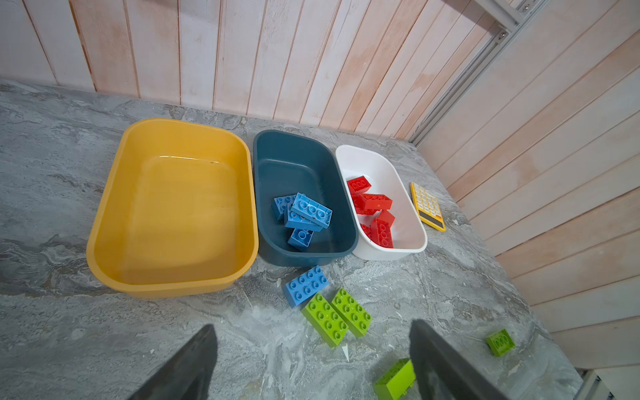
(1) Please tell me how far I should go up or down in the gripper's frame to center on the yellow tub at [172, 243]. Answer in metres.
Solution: Down 0.091 meters.
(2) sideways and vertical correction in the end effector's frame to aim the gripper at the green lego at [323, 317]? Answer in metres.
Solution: Right 0.016 meters; down 0.180 meters.
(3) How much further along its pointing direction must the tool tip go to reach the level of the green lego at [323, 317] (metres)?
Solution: 0.151 meters.
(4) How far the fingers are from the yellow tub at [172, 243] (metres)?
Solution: 0.284 meters.
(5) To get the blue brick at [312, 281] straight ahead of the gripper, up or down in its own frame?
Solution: Down.
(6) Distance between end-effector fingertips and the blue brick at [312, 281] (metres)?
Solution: 0.250 meters.
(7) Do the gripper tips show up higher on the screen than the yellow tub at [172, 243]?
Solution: No.
